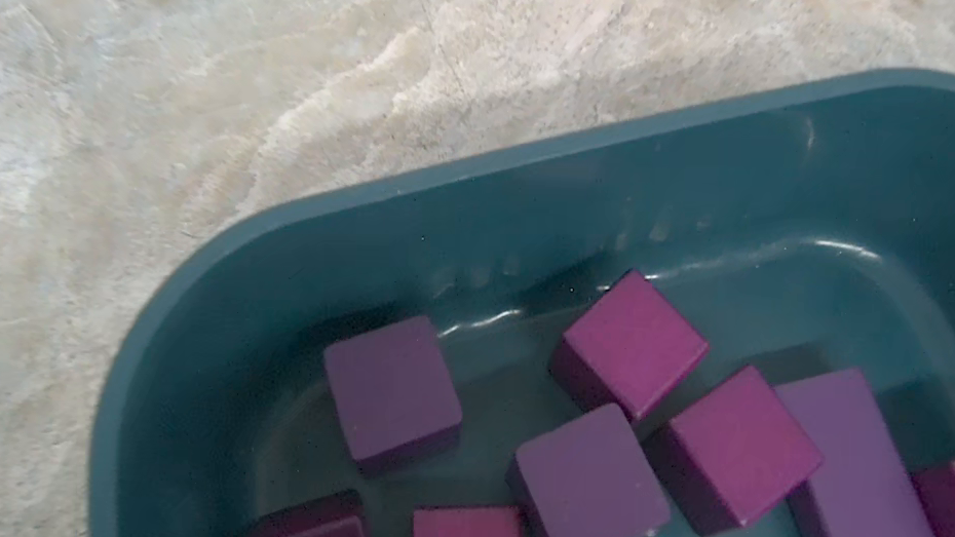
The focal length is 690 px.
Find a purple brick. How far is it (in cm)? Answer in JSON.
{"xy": [861, 518], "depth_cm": 18.1}
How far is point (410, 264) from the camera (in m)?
0.183
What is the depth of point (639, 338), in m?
0.184
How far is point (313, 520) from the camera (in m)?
0.172
